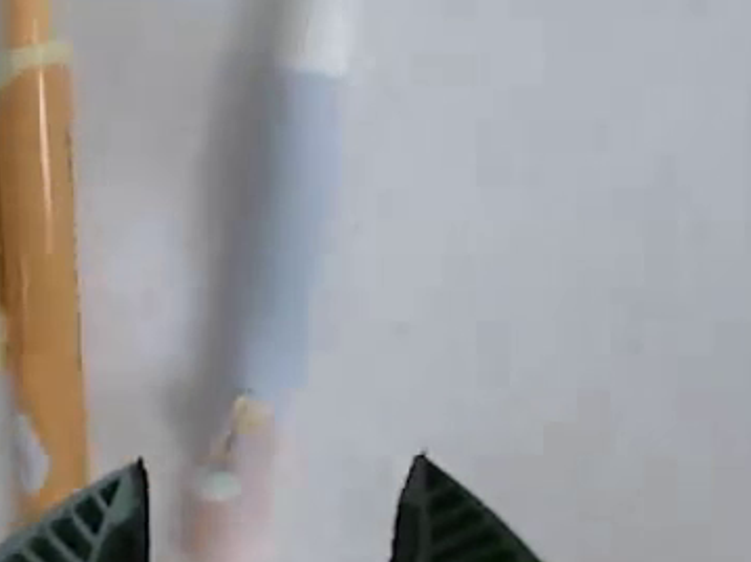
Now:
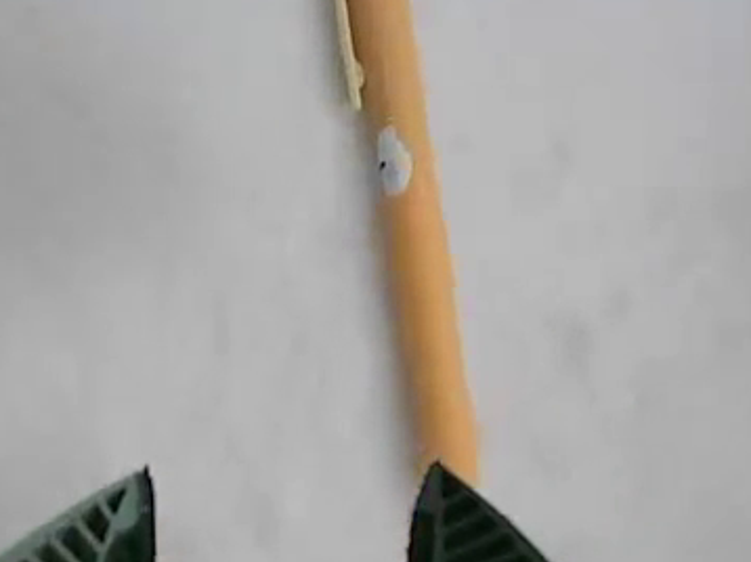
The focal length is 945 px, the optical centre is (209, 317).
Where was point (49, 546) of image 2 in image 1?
on the gripper
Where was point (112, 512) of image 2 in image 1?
on the gripper
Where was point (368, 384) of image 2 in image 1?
out of view
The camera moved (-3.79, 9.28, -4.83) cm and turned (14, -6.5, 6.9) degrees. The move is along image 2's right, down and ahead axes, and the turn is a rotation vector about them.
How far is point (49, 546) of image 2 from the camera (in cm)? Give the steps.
Same point in image 1: it moves with the camera, so can't triangulate
Depth ~ 11.1 cm
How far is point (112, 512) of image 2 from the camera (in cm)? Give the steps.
Same point in image 1: it moves with the camera, so can't triangulate
Depth ~ 12.0 cm
